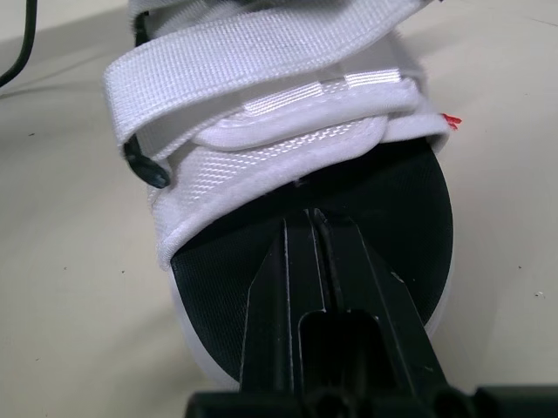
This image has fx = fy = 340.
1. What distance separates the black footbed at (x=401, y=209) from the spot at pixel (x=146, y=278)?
8.5 centimeters
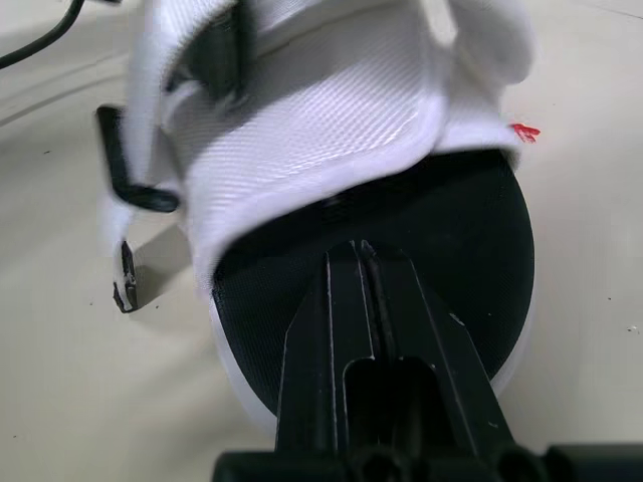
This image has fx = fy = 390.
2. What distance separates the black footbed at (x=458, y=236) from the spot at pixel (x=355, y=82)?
4.7 centimeters
